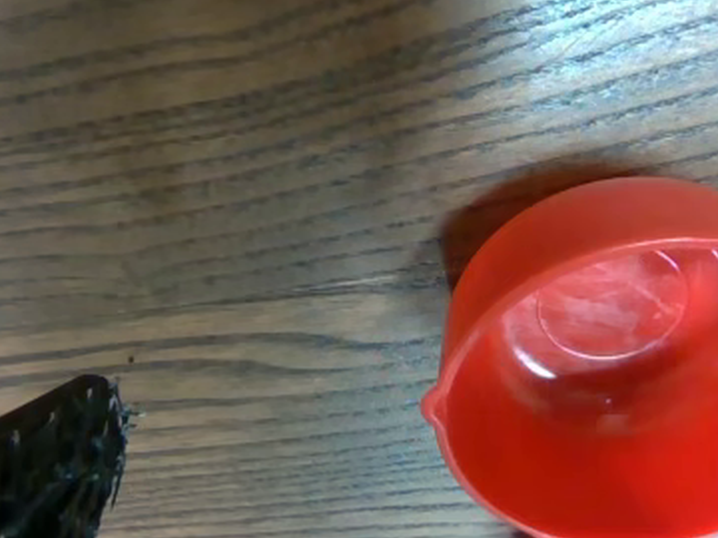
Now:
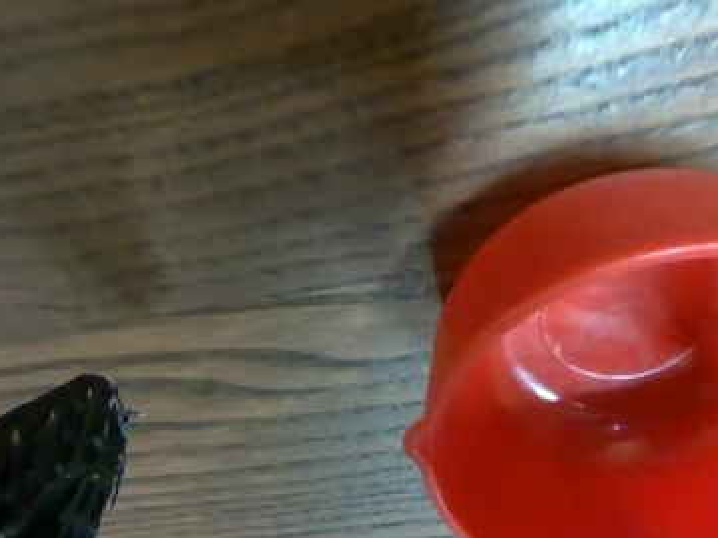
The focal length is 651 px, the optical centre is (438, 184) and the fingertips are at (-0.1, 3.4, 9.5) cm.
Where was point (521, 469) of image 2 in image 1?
[520, 437]
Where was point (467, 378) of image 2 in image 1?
[473, 356]
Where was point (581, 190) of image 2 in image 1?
[571, 194]
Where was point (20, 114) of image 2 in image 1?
[90, 128]
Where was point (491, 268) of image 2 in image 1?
[494, 260]
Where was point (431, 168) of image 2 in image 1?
[441, 175]
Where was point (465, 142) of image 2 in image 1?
[471, 153]
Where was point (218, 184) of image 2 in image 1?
[259, 188]
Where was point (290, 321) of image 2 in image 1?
[317, 309]
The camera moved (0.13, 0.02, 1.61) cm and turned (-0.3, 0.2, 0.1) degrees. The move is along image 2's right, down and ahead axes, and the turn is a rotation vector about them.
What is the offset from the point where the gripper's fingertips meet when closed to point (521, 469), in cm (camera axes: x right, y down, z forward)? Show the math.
In image 1: (520, 437)
Lens distortion: small
Corrected for the turn = (520, 437) rotated by (0.3, -0.2, -0.1) degrees = (518, 433)
Shift in y = 433 - 469 = -36 px
Pixels from centre = 433 - 184 = 249 px
Depth = (focal length * move down - pixels from centre * move ahead) / shift = (651 * 0.02 - 249 * 1.61) / (-36) = (13.02 - 400.89) / (-36) = -387.87 / (-36) = 10.8 cm
Right of the camera = (x - centre x) * depth / focal length = (521 - 438) * 10.8 / 651 = 1.4 cm
Down from the camera = (y - centre y) * depth / focal length = (469 - 184) * 10.8 / 651 = 4.7 cm
Offset = (right, down, depth) - fingertips = (1.4, 4.7, 10.8) - (-0.1, 3.4, 9.5) = (1.5, 1.3, 1.3) cm
Between the fingers? no
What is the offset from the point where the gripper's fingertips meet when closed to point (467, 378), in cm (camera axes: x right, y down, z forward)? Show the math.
In image 1: (473, 356)
Lens distortion: small
Corrected for the turn = (473, 356) rotated by (0.3, -0.2, -0.1) degrees = (471, 352)
Shift in y = 352 - 378 = -26 px
Pixels from centre = 352 - 184 = 168 px
Depth = (focal length * move down - pixels from centre * move ahead) / shift = (651 * 0.02 - 168 * 1.61) / (-26) = (13.02 - 270.48) / (-26) = -257.46 / (-26) = 9.9 cm
Right of the camera = (x - centre x) * depth / focal length = (467 - 438) * 9.9 / 651 = 0.4 cm
Down from the camera = (y - centre y) * depth / focal length = (378 - 184) * 9.9 / 651 = 3.0 cm
Offset = (right, down, depth) - fingertips = (0.4, 3.0, 9.9) - (-0.1, 3.4, 9.5) = (0.5, -0.4, 0.4) cm
Between the fingers? maybe
